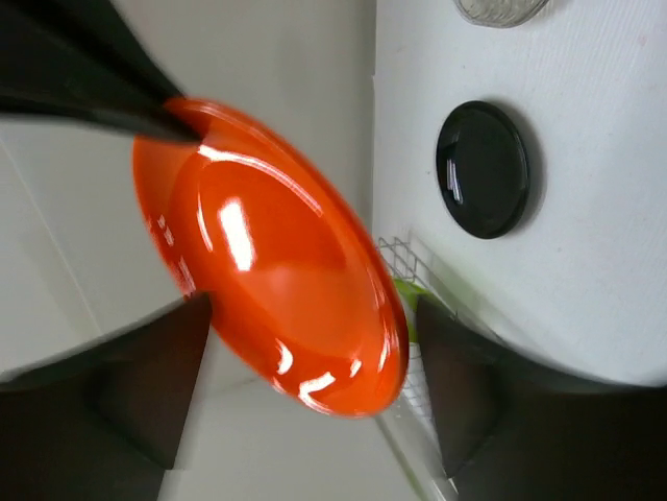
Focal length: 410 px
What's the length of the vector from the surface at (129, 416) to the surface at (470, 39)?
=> 18.7 inches
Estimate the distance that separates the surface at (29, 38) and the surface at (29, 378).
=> 3.2 inches
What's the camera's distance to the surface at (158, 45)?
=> 20.8 inches
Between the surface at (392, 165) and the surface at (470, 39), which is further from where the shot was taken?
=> the surface at (392, 165)
